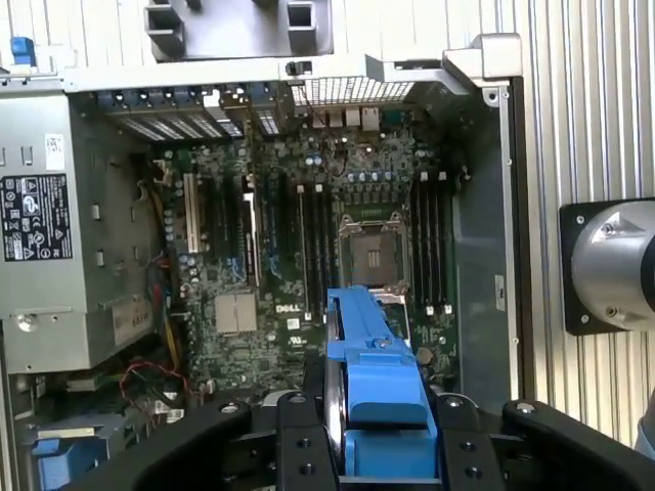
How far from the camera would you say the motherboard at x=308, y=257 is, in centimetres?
45.7 centimeters
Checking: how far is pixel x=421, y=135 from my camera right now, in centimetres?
45.6 centimeters
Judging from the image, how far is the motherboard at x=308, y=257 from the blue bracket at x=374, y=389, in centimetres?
35.6 centimeters
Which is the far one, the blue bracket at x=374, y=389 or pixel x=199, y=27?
pixel x=199, y=27
